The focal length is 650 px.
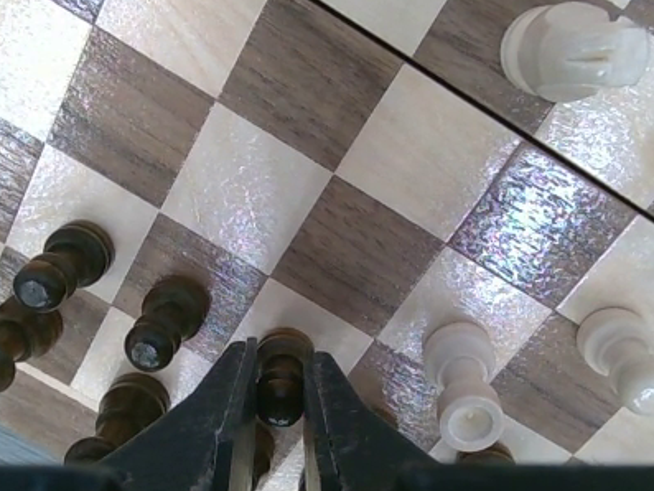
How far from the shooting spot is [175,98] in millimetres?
143

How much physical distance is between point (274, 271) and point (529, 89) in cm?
6.9

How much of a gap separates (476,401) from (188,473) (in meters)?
0.072

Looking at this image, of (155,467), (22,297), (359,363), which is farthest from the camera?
(359,363)

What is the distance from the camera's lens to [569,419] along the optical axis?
163 mm

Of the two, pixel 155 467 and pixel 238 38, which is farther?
pixel 238 38

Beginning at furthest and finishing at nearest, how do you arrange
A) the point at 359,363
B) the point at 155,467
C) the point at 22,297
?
the point at 359,363
the point at 22,297
the point at 155,467

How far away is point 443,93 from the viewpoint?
0.139 meters

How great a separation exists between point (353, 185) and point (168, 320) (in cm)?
5.1

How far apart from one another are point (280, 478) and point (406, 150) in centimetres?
9.7

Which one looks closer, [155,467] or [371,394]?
[155,467]

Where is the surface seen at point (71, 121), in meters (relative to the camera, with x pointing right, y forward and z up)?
(-0.058, 0.146, 0.028)

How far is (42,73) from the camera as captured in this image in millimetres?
143

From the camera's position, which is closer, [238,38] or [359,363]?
[238,38]

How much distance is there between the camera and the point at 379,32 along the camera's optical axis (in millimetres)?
136

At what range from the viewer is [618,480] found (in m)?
0.034

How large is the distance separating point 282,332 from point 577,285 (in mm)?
70

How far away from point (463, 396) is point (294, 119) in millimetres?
69

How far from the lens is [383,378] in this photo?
6.42 inches

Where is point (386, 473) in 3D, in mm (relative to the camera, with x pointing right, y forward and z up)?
(7, 76, -27)

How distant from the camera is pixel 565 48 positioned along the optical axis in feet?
0.331

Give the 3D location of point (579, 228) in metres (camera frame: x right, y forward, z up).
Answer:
(0.056, 0.146, 0.004)

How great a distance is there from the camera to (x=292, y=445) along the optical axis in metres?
0.172
